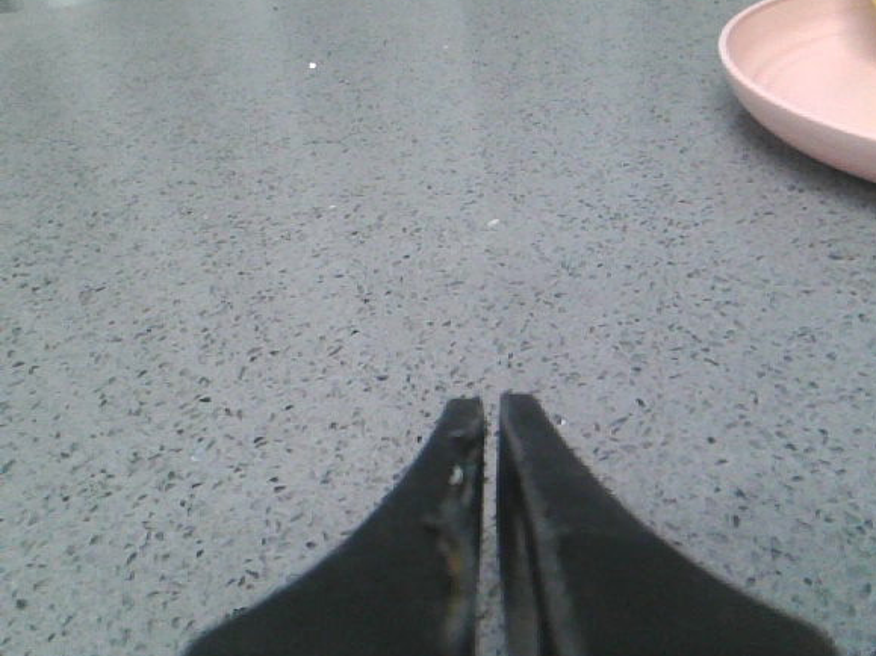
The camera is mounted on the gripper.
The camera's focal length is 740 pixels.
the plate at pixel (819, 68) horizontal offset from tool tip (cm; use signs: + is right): 14.7
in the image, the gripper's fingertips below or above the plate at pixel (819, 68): below
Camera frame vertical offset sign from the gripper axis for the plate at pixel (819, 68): up
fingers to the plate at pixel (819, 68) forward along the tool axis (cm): 23.4
